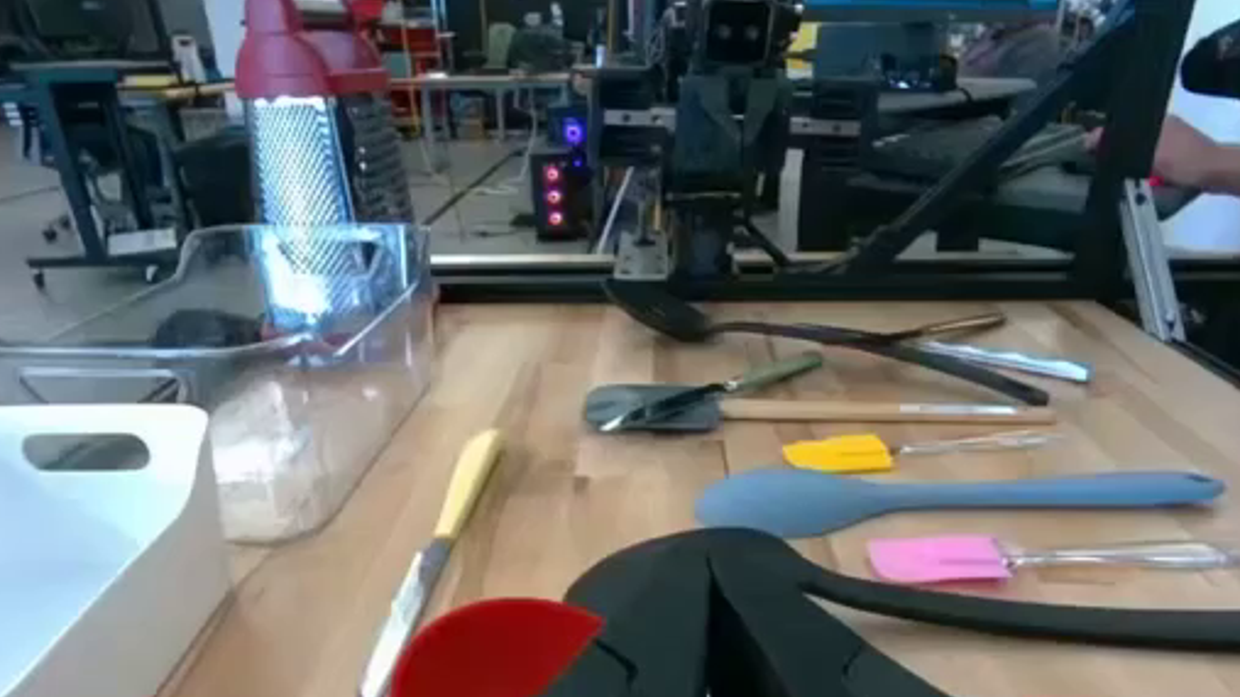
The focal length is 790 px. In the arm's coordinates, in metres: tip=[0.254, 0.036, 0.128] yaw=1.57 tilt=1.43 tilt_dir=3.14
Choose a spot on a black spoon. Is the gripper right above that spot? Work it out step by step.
Black spoon: at (651, 306)
Going straight down, the gripper lands: below the picture
Offset right in the picture ≈ 0.001 m
Offset up in the picture ≈ 0.373 m
Picture right, in the arm's axes = (cos(yaw), sin(yaw)) = (cos(1.57), sin(1.57)) = (0.001, 1.000)
Picture up, in the arm's axes = (-sin(yaw), cos(yaw)) = (-1.000, 0.001)
Move = offset right × picture right + offset up × picture up = 0.001 × (0.001, 1.000) + 0.373 × (-1.000, 0.001) = (-0.373, 0.001) m
Goal = tip + move = (0.254, 0.036) + (-0.373, 0.001) = (-0.119, 0.037) m
Length of the move = √((-0.373)² + 0.001²) = 0.373 m
Lined up (within 0.02 m)? 0.373 ≥ 0.02, so no
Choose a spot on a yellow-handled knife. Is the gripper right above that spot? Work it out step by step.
Yellow-handled knife: at (483, 451)
Going straight down, the gripper lands: below the picture
Offset right in the picture ≈ -0.077 m
Offset up in the picture ≈ 0.219 m
Picture right, in the arm's axes = (cos(yaw), sin(yaw)) = (cos(1.57), sin(1.57)) = (0.001, 1.000)
Picture up, in the arm's axes = (-sin(yaw), cos(yaw)) = (-1.000, 0.001)
Move = offset right × picture right + offset up × picture up = -0.077 × (0.001, 1.000) + 0.219 × (-1.000, 0.001) = (-0.219, -0.077) m
Goal = tip + move = (0.254, 0.036) + (-0.219, -0.077) = (0.035, -0.041) m
Length of the move = √((-0.219)² + (-0.077)²) = 0.232 m
Lined up (within 0.02 m)? 0.232 ≥ 0.02, so no
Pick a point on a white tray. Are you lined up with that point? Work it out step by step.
White tray: at (35, 580)
Going straight down, the gripper lands: below the picture
Offset right in the picture ≈ -0.243 m
Offset up in the picture ≈ 0.155 m
Picture right, in the arm's axes = (cos(yaw), sin(yaw)) = (cos(1.57), sin(1.57)) = (0.001, 1.000)
Picture up, in the arm's axes = (-sin(yaw), cos(yaw)) = (-1.000, 0.001)
Move = offset right × picture right + offset up × picture up = -0.243 × (0.001, 1.000) + 0.155 × (-1.000, 0.001) = (-0.155, -0.243) m
Goal = tip + move = (0.254, 0.036) + (-0.155, -0.243) = (0.099, -0.207) m
Length of the move = √((-0.155)² + (-0.243)²) = 0.288 m
Lined up (within 0.02 m)? 0.288 ≥ 0.02, so no
